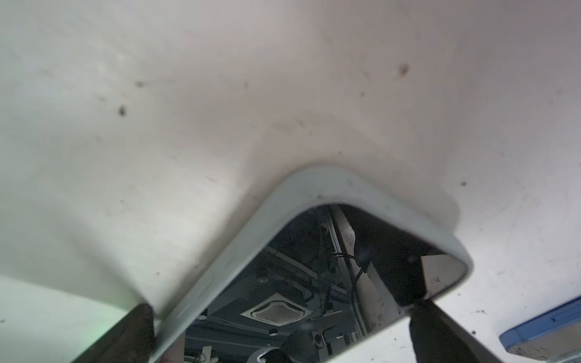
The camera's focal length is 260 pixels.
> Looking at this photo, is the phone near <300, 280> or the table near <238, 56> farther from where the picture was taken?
phone
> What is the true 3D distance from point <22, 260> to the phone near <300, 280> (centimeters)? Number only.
7.6
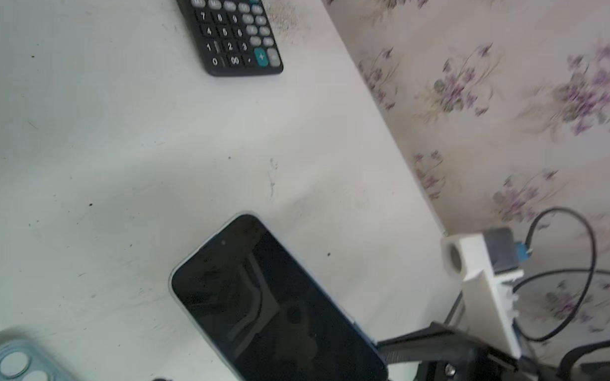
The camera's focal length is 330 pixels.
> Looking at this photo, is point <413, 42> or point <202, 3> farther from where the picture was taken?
point <413, 42>
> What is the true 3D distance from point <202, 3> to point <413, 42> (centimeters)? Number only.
38.9
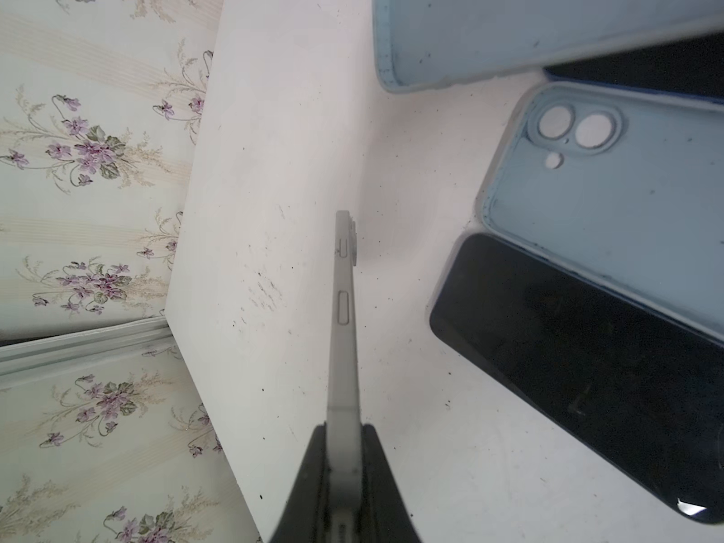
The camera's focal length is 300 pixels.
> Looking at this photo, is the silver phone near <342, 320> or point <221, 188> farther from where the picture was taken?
point <221, 188>
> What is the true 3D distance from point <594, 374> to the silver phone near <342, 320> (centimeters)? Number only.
13.7
